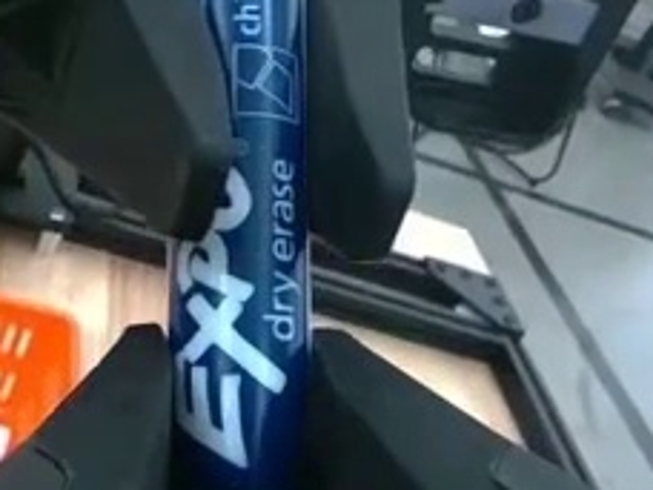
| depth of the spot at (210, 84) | 9.7 cm |
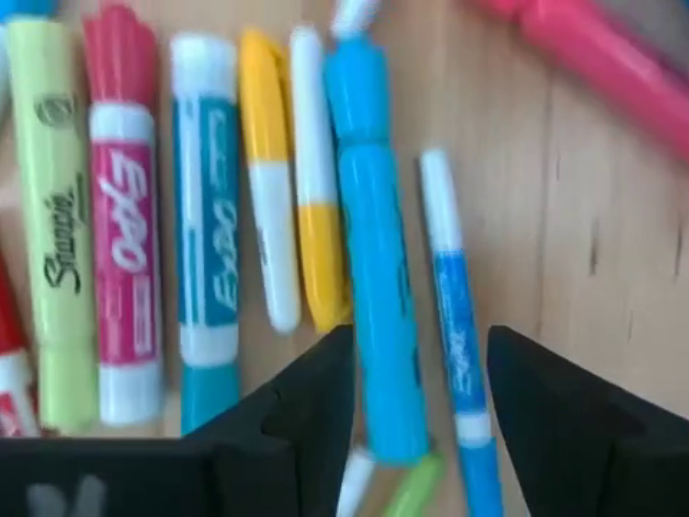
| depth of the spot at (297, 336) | 15.1 cm |
